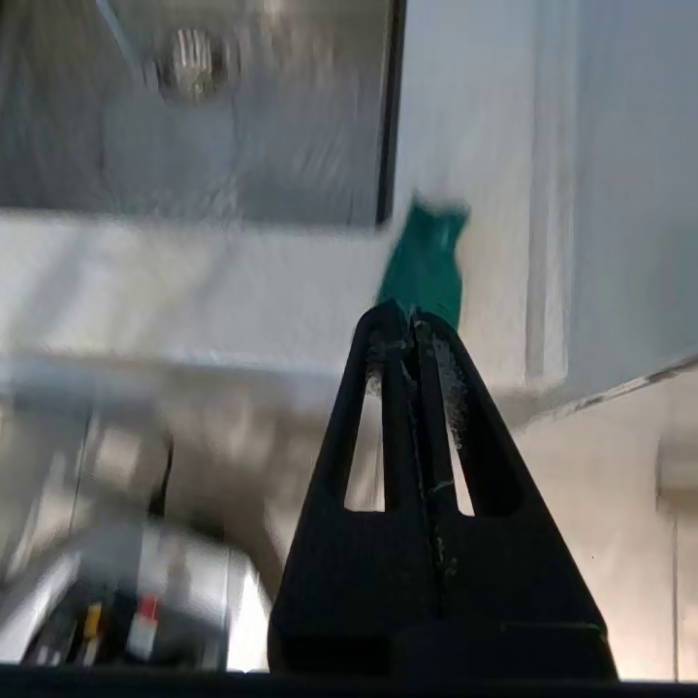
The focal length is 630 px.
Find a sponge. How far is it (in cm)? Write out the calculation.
Position in the image: (425, 262)
Opposite edges: (391, 255), (459, 267)
Apparent span = sqrt((459 - 391)**2 + (267 - 255)**2) = 69 px
Actual span ~ 5.3 cm
Depth = focal length * actual span / apparent span = 630 * 5.3 / 69 = 48.4 cm
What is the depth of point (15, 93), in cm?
72.4
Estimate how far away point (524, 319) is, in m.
0.460
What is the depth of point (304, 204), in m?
0.680
